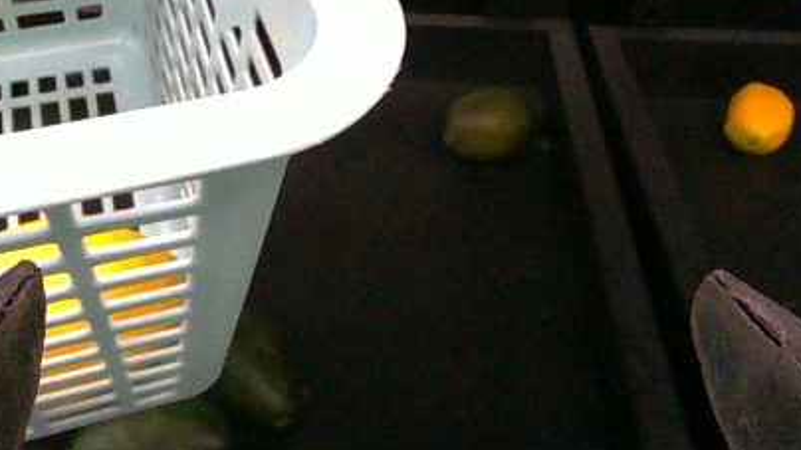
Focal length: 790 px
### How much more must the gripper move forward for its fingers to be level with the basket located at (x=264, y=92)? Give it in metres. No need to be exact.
0.06m.

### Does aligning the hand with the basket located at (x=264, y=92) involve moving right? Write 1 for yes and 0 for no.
0

